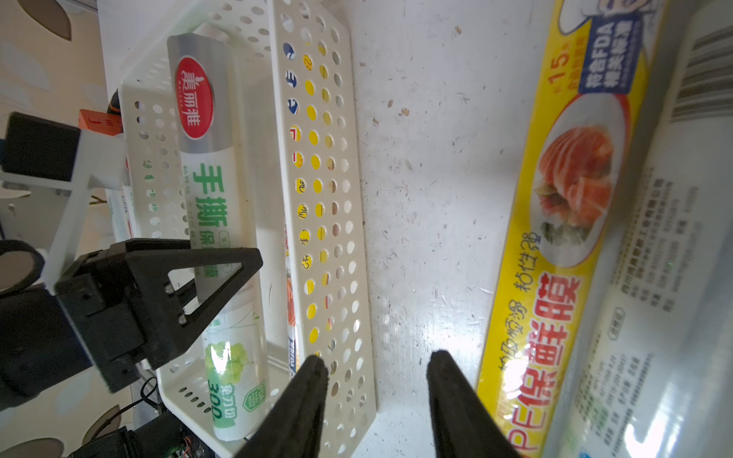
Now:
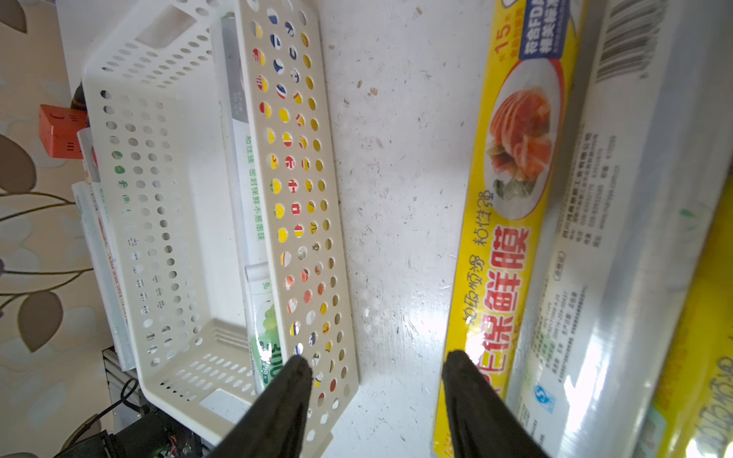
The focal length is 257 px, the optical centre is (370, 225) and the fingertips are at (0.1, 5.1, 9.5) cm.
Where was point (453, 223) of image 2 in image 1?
[487, 257]
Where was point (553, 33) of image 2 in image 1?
[621, 65]
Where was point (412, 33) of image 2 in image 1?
[450, 53]
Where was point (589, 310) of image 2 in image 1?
[655, 382]
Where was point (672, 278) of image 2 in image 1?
out of view
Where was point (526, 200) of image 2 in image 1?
[579, 247]
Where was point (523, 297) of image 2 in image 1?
[569, 350]
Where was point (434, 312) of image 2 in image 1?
[461, 347]
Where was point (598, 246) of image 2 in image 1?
[669, 311]
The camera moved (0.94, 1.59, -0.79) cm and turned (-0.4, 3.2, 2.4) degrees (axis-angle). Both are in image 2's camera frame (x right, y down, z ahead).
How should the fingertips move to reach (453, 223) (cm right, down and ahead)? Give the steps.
In image 1: (487, 257)
Lens distortion: small, but non-square pixels can throw off triangulation
Estimated depth ≈ 17.7 cm
Right of the camera = (x - centre x) * depth / focal length = (453 - 370) * 17.7 / 257 = 5.7 cm
Down from the camera = (y - centre y) * depth / focal length = (223 - 225) * 17.7 / 257 = -0.1 cm
From the fingertips = (right, down, depth) - fingertips = (5.7, -0.1, 17.7) - (0.1, 5.1, 9.5) = (5.6, -5.2, 8.2) cm
Is that point where the fingertips would close? no
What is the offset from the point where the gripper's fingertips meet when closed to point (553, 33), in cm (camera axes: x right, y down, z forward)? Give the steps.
In image 1: (621, 65)
Lens distortion: small
Corrected for the turn = (621, 65) rotated by (0.4, -3.2, -2.4) degrees = (589, 61)
Disparity in x = 589 - 553 = 36 px
Pixels from centre = 589 - 370 = 219 px
Depth = (focal length * move right - pixels from centre * move ahead) / disparity = (257 * 0.94 - 219 * (-0.79)) / 36 = (241.58 - (-173.01)) / 36 = 414.59 / 36 = 11.5 cm
Right of the camera ≈ 8.2 cm
Down from the camera ≈ -8.1 cm
From the fingertips = (right, down, depth) - fingertips = (8.2, -8.1, 11.5) - (0.1, 5.1, 9.5) = (8.1, -13.2, 2.0) cm
Is that point where the fingertips would close? no
